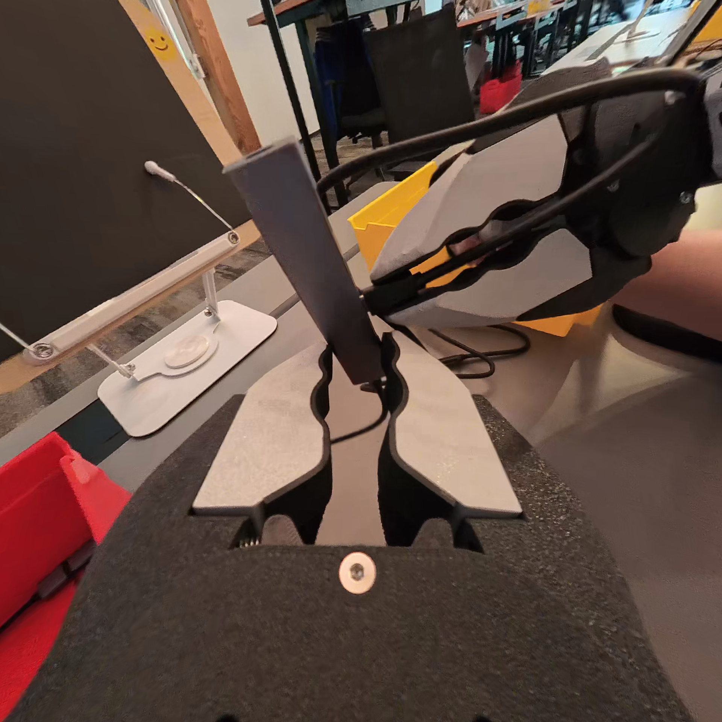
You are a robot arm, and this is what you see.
What is the distance between the camera and the surface at x=72, y=85? Give it in m. Round it. 0.25m.
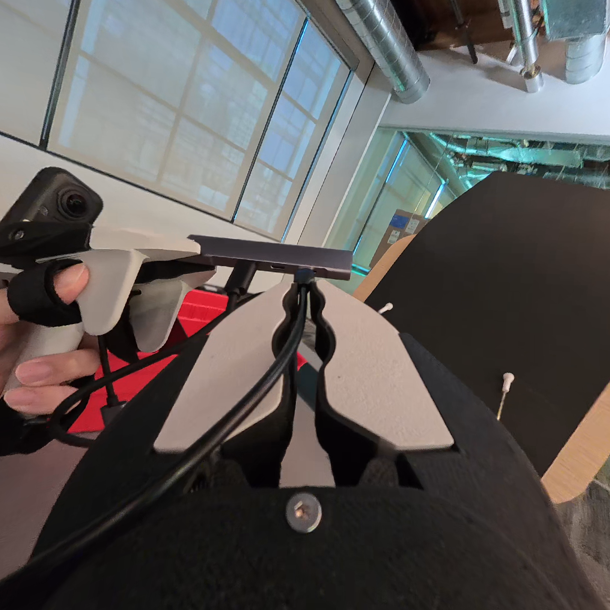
What is the distance between the camera and the surface at x=600, y=24? Give it in m. Round it. 1.72m.
